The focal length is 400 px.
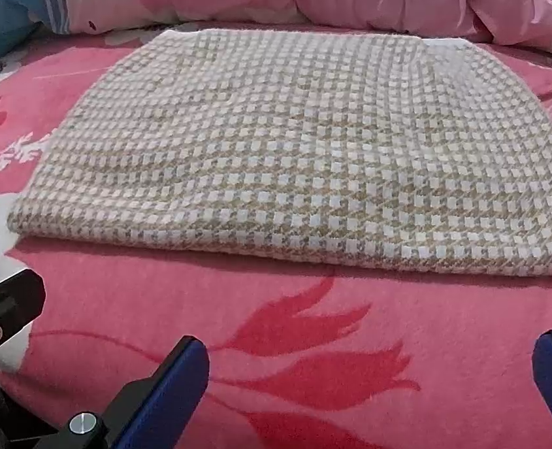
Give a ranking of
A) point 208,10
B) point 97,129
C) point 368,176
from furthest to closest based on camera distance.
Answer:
point 208,10 → point 97,129 → point 368,176

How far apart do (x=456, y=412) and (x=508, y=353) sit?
5.4 centimetres

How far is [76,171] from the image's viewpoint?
35.1cm

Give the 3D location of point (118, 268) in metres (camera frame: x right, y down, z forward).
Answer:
(-0.129, 0.034, 0.308)

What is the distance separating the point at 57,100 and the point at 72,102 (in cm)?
4.1

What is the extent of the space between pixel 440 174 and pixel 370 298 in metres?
0.111

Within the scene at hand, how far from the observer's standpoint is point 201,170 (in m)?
0.318

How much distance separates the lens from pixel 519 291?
0.250 meters

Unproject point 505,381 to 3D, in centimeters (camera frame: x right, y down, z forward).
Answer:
(14.2, 10.3, 21.4)

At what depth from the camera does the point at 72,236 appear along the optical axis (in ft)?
1.057

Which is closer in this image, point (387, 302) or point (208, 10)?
point (387, 302)

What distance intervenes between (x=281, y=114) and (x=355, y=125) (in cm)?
6.3

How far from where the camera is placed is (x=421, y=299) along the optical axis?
263 millimetres

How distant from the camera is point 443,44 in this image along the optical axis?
1.362ft

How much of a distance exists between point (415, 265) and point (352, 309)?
55 millimetres

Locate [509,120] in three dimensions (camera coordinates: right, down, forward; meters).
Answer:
(0.213, -0.100, 0.322)

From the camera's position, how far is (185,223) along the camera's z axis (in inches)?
11.80

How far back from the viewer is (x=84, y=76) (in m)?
0.530

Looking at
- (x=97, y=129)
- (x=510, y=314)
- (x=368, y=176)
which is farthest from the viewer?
(x=97, y=129)

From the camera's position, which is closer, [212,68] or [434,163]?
[434,163]

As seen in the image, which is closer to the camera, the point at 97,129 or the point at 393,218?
the point at 393,218

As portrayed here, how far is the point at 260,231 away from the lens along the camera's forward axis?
287 millimetres

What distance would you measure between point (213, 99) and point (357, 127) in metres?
0.139
